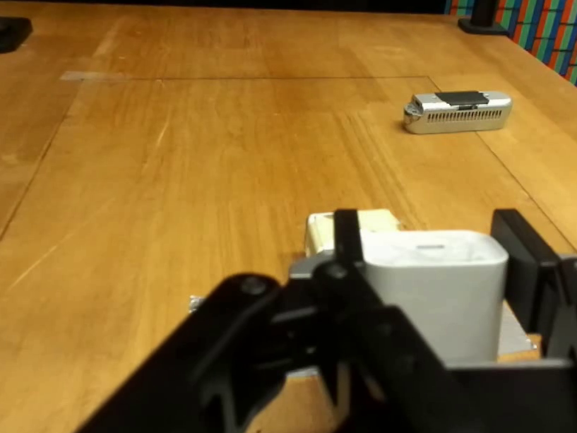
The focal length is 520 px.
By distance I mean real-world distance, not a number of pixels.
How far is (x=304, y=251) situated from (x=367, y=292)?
174 millimetres

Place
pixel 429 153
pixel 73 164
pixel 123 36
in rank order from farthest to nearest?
pixel 123 36 → pixel 429 153 → pixel 73 164

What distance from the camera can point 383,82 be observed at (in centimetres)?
49.6

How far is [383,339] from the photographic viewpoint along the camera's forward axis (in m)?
0.090

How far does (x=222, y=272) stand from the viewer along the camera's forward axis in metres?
0.273

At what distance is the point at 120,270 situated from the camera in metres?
0.275

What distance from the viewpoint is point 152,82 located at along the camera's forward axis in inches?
18.76

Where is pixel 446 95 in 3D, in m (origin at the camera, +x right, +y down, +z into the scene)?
(0.128, -0.098, 0.408)

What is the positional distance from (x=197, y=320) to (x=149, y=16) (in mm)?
615

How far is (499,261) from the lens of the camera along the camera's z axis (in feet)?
0.476

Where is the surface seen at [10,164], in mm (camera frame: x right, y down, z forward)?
(-178, -34, 358)

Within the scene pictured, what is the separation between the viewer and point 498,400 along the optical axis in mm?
83

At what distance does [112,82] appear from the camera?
0.473m

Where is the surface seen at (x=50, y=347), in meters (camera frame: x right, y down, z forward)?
(-0.100, 0.056, 0.234)

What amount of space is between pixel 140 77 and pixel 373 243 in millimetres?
390

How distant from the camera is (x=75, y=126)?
0.403m

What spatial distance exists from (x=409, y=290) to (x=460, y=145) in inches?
10.93

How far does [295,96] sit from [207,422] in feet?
1.327

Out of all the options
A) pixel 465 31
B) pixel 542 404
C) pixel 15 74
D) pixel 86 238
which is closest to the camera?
pixel 542 404

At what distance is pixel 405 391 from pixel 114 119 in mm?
385

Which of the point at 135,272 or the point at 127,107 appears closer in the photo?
the point at 135,272

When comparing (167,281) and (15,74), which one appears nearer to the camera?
(167,281)
